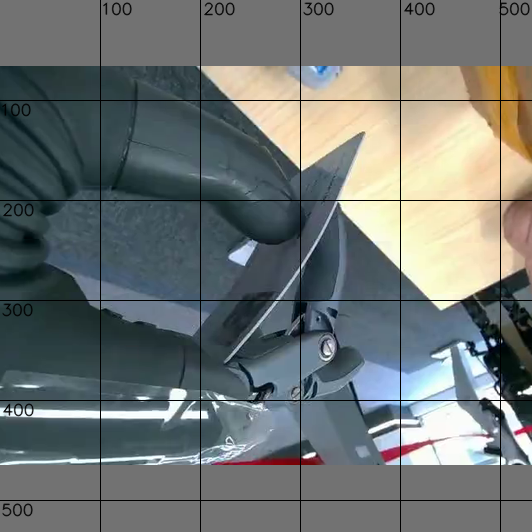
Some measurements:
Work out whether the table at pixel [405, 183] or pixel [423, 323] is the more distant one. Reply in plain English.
It's pixel [423, 323].

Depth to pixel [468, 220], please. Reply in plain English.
385 millimeters, roughly.

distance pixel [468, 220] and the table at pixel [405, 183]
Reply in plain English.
I'd say 124 millimeters.

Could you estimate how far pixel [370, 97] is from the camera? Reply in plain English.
Looks like 244 millimeters.

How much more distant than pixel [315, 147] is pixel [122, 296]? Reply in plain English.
Close to 1311 millimeters.

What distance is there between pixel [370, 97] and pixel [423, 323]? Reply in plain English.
approx 2712 millimeters

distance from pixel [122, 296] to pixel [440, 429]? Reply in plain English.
It comes to 5049 millimeters.

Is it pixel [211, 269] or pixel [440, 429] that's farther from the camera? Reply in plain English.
It's pixel [440, 429].

